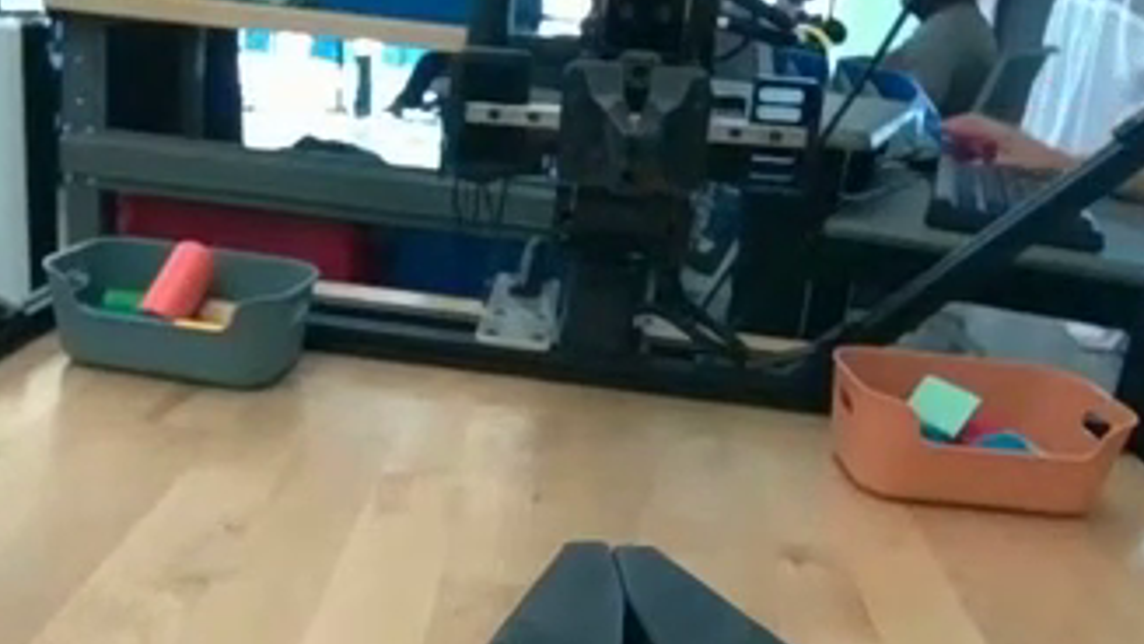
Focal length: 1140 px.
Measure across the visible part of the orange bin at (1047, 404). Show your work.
Physical size ≈ 15.3 cm
Edges: (835, 418), (1124, 446)
Apparent size = √((1124 − 835)² + (446 − 418)²) = 290 px
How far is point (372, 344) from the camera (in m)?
0.765
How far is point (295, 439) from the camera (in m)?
0.616
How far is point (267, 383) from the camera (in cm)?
69.2
